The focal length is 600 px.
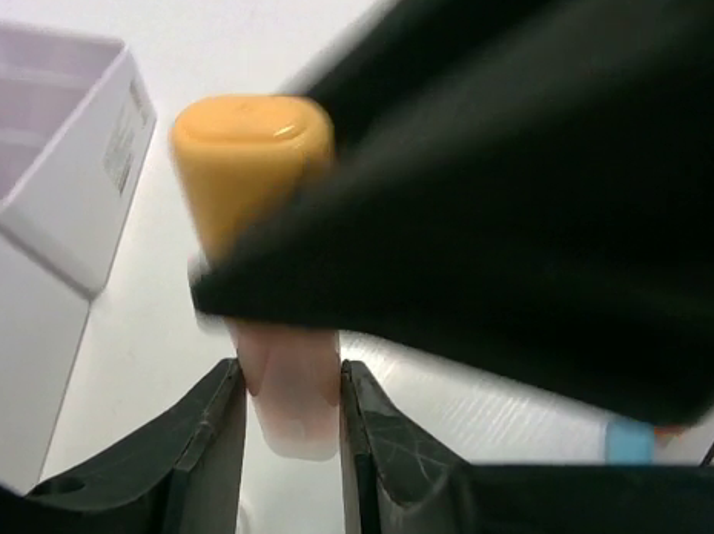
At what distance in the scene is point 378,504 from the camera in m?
0.061

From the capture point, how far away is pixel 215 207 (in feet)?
0.285

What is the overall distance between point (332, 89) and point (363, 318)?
3.6cm

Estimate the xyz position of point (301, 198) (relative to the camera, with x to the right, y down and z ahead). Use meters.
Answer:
(-0.008, -0.009, 0.081)

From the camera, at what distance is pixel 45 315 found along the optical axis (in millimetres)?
314

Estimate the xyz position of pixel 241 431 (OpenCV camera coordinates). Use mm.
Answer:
(-27, 39, 139)

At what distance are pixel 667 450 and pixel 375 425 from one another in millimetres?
334

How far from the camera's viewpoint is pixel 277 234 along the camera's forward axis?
81mm

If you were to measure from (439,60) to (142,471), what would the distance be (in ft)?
0.240

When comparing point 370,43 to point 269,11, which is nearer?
point 370,43

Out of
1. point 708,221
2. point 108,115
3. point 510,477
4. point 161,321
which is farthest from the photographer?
point 161,321

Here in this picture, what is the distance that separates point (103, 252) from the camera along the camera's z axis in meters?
0.366

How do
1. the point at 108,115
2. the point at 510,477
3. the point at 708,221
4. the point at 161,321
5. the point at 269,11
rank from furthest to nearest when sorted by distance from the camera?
the point at 269,11
the point at 161,321
the point at 108,115
the point at 708,221
the point at 510,477

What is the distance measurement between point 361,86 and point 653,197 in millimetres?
46

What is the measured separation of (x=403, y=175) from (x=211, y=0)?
0.445 m

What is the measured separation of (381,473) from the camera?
78 mm

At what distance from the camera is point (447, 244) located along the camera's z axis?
0.079 meters

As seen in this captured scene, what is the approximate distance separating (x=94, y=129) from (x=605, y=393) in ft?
1.033

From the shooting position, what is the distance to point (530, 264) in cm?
8.0

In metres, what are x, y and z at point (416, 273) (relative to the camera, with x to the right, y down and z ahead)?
(0.008, 0.001, 0.084)

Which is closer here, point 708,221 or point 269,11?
point 708,221

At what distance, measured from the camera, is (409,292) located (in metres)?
0.088
